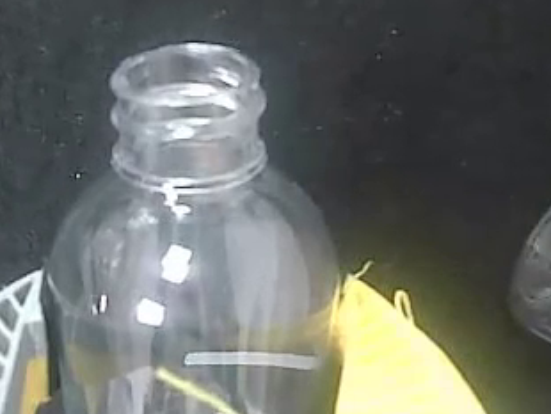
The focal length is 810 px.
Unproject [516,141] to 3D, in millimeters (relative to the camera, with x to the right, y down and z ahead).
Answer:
(57, -16, 203)

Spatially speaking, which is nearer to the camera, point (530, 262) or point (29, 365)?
point (29, 365)

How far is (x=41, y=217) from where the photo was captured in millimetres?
196

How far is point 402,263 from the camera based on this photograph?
20.3 centimetres

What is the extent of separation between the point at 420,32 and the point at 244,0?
0.04 m

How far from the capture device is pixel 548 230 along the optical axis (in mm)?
198

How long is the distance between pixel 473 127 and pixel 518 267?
35 mm

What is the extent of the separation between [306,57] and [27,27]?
0.07 metres

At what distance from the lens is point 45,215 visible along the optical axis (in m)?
0.20

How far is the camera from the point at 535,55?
0.661 feet

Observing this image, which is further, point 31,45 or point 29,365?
point 31,45

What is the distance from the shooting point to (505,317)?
0.675ft

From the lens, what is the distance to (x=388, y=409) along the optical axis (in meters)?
0.10

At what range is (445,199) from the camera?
7.98 inches

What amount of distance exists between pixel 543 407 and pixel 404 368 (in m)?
0.11

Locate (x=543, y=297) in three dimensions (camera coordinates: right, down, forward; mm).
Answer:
(58, 20, 191)

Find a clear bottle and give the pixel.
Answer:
[192, 375]
